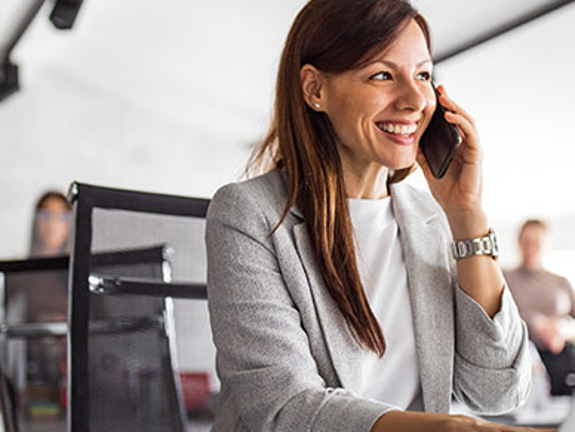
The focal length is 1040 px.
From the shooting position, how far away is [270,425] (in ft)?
3.55

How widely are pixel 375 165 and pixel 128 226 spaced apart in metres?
0.44

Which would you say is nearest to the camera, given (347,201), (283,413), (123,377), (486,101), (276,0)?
(283,413)

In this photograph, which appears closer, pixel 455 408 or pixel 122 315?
pixel 122 315

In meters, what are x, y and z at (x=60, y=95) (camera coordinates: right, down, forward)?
(-1.50, -0.79, 6.83)

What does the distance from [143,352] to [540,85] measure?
4596 millimetres

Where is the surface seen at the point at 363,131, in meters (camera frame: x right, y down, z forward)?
(0.09, -0.10, 1.24)

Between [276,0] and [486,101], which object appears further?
[486,101]

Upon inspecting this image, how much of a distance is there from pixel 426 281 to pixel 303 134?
236mm

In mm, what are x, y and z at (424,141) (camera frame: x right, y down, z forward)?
(174, -94, 1319)

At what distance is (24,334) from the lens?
6.05 ft

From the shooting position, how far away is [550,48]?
5340 millimetres

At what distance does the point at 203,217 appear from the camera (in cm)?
164

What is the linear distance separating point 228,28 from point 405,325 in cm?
458

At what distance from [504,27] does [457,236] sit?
4.26 metres

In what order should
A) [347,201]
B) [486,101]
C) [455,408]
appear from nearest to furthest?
1. [347,201]
2. [455,408]
3. [486,101]

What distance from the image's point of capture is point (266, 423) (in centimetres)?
108

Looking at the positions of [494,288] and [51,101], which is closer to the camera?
[494,288]

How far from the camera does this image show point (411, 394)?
1.24 meters

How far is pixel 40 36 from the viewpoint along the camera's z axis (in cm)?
592

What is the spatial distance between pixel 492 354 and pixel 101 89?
5.93m

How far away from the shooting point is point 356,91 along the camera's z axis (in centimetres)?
124

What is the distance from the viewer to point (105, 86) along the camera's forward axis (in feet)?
22.6
